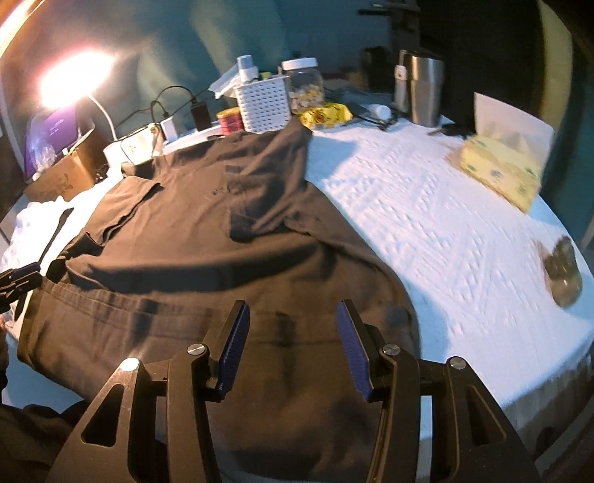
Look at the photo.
In camera coordinates, the spot at pixel (279, 442) has a depth of 9.8 cm.
The Euclidean distance from the spot at pixel (378, 303) to the spot at pixel (345, 273) measures 3.6 cm.
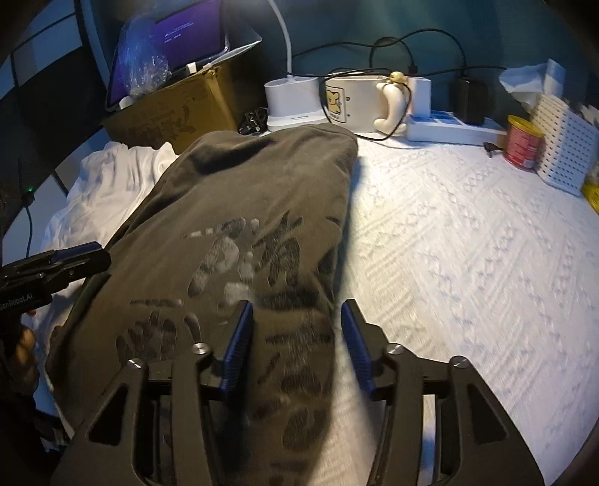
In camera coordinates, the spot at pixel (379, 318) has a depth of 12.6 cm.
The Euclidean distance from the spot at pixel (247, 144) to the spot at pixel (379, 318) measures 20.4 cm.
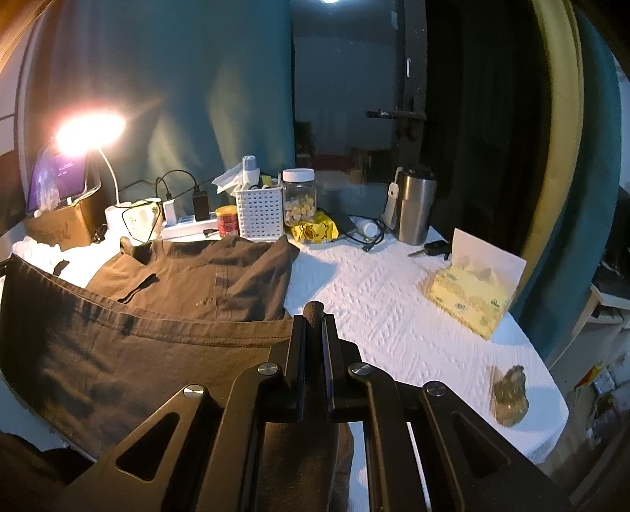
In camera coordinates, the spot at pixel (340, 159) has a depth of 63.2 cm.
The Euclidean distance from the spot at pixel (232, 166) to the spot at pixel (264, 97) measures 18.0 cm.
